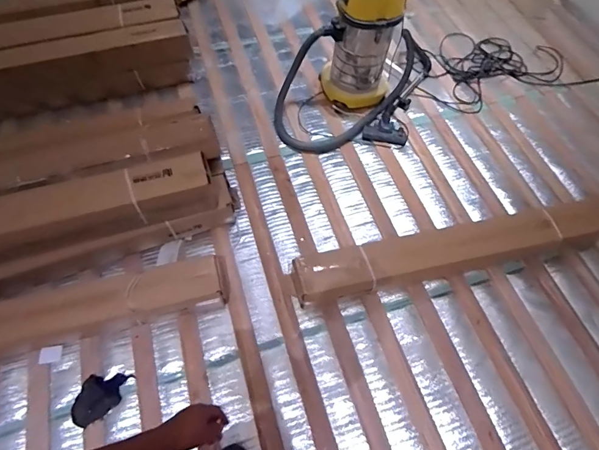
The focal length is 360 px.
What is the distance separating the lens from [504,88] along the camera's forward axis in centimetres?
218.4

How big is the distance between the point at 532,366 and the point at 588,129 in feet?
4.808

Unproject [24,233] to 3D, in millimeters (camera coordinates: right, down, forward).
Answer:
(-1087, 33, 1433)

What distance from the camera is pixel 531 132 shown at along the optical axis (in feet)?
6.734

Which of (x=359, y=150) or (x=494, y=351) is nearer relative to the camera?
(x=494, y=351)

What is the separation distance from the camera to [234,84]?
2.168 m

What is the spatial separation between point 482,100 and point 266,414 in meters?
2.004

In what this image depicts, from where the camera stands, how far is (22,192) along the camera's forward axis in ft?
4.638

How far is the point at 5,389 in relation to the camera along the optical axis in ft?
4.446

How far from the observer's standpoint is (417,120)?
6.708 ft

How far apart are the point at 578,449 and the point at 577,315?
515 mm

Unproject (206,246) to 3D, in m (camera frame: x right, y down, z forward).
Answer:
(-0.446, 0.101, 1.729)

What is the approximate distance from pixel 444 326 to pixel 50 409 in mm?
1551

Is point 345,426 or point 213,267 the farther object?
point 213,267

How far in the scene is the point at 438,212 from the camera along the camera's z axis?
1.770 m

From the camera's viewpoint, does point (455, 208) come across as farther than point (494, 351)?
Yes

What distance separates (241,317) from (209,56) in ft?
5.403

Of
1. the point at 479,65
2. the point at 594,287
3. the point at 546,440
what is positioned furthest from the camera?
the point at 479,65

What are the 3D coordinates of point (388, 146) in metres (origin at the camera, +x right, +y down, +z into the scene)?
(0.484, -0.429, 1.984)

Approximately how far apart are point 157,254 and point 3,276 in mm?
579

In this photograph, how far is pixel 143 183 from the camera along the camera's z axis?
1.431 m

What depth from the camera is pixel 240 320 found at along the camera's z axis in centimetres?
154.6

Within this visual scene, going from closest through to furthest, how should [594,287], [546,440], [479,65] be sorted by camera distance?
[546,440] → [594,287] → [479,65]
